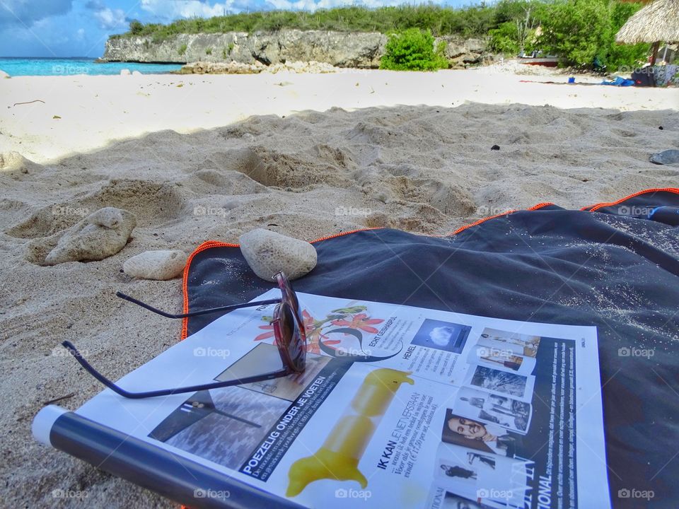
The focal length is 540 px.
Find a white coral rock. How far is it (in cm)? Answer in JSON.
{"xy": [94, 237], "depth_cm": 61.2}
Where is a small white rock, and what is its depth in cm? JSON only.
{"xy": [276, 254], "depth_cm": 52.1}
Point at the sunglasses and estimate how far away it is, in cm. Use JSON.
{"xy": [282, 336], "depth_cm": 35.4}
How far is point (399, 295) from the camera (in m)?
0.482
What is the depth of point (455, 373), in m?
0.379
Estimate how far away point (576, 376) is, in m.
0.370
